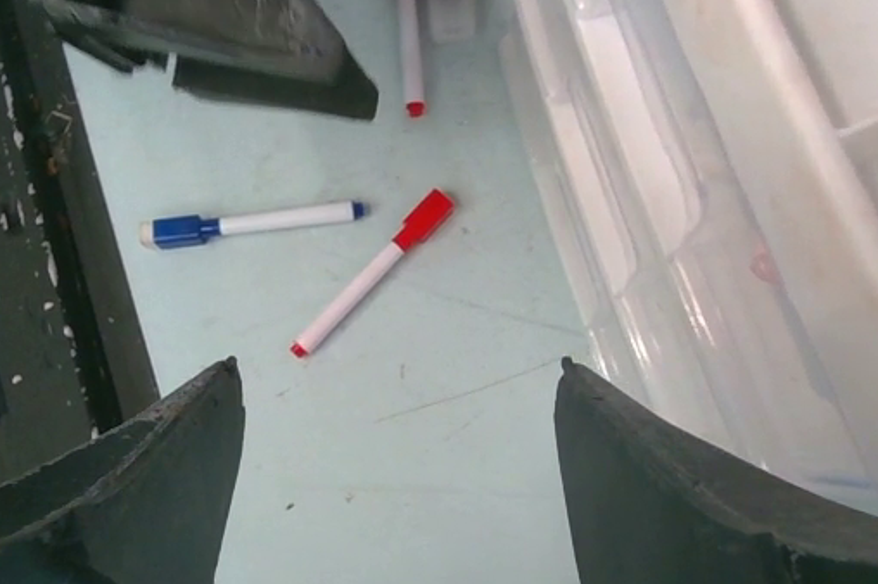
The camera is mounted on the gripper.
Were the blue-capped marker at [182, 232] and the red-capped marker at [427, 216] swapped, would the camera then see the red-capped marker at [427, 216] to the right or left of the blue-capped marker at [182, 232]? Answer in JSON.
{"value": "left"}
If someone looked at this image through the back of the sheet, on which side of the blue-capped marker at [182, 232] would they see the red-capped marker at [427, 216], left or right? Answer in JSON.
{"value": "left"}
